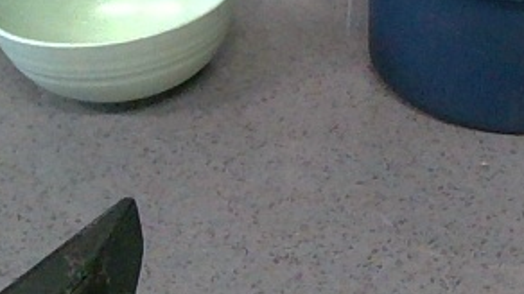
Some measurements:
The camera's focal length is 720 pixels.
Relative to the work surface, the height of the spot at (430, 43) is 4.8 centimetres.
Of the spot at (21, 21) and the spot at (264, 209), the spot at (264, 209) is lower.
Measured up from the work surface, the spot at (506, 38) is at 6.0 centimetres.
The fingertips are 15.1 centimetres off the work surface.
